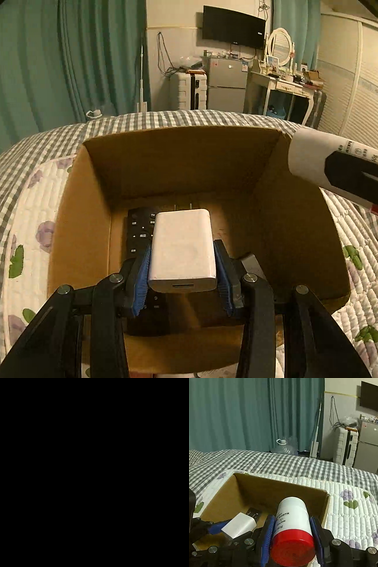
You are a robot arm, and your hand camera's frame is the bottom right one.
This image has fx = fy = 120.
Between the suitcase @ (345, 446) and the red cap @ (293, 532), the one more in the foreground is the red cap.
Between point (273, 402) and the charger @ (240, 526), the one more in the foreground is the charger @ (240, 526).
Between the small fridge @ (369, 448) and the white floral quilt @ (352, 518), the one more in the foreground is the white floral quilt.
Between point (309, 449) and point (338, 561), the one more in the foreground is point (338, 561).
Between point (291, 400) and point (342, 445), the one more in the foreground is point (342, 445).
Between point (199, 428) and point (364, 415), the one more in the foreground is point (199, 428).
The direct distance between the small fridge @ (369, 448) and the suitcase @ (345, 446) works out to 36 centimeters.
